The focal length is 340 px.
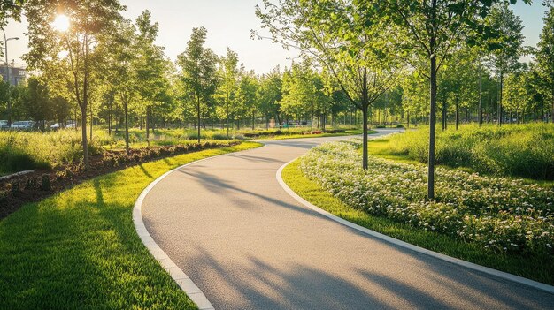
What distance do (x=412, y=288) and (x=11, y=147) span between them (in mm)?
15205

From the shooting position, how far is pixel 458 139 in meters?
16.8

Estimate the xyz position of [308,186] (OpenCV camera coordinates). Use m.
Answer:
(0.94, 0.95, 10.26)

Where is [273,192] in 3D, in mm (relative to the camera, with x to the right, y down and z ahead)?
(-115, 1072, 9898)

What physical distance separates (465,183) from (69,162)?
14397mm

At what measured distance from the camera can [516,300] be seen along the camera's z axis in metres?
3.69

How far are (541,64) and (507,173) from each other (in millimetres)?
16311

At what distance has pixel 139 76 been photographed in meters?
19.3

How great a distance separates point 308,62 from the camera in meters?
12.4

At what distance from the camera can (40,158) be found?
12.9 m

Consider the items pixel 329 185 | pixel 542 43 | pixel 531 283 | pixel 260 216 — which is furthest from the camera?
pixel 542 43

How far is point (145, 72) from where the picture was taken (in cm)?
1941

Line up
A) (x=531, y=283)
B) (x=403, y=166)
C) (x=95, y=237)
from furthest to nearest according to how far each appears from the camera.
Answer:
(x=403, y=166) > (x=95, y=237) > (x=531, y=283)

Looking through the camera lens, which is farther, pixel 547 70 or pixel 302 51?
pixel 547 70

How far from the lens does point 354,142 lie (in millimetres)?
25188

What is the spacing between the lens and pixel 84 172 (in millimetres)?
12336

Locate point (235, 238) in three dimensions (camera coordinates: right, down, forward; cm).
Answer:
(-71, 145, 593)

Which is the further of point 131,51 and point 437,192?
point 131,51

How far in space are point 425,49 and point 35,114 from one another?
45.7 meters

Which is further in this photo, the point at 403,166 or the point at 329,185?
the point at 403,166

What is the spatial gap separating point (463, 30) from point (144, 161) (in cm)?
1397

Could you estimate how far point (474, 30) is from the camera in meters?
6.10

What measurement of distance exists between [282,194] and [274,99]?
5490 centimetres
